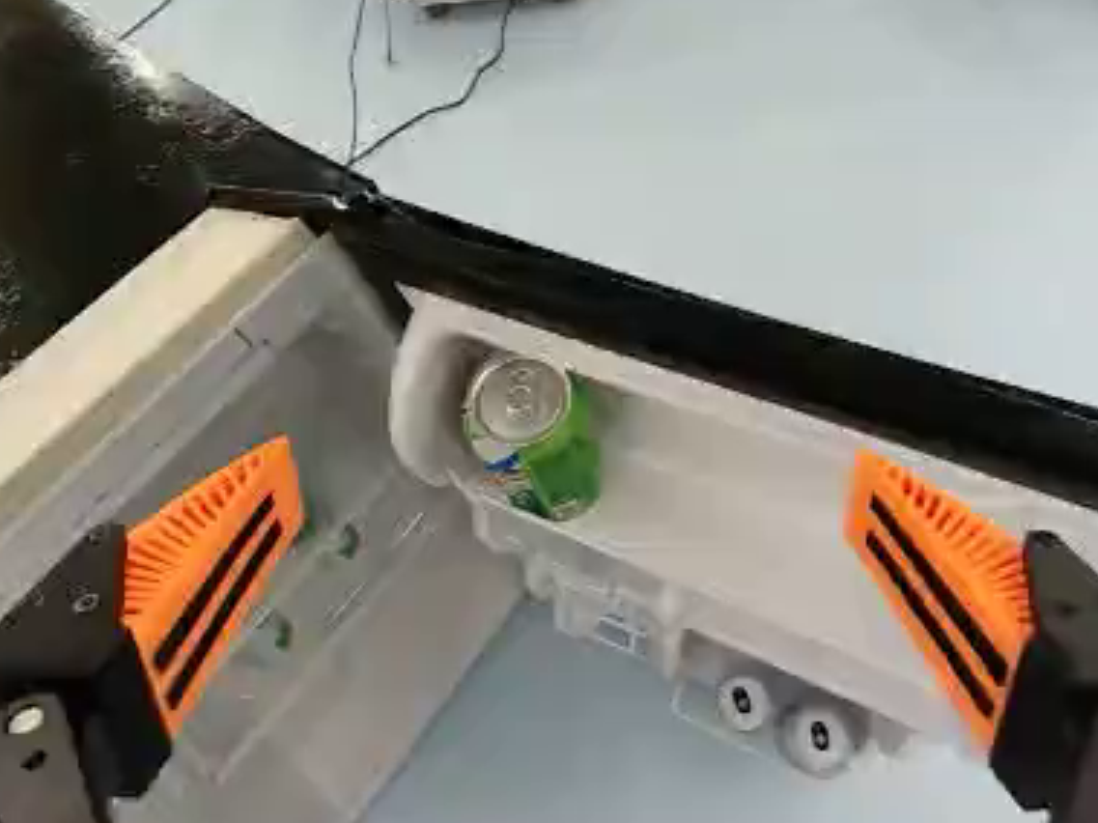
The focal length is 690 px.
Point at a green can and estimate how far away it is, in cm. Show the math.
Location: (525, 404)
Edge pixels: (467, 439), (592, 439)
Size in pixels = 592 - 467 = 125 px
Actual size ~ 6.3 cm
Depth = focal length * actual size / size in pixels = 690 * 6.3 / 125 = 34.8 cm
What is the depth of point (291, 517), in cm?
17.2
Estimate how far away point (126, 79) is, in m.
0.432
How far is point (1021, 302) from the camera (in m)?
1.175
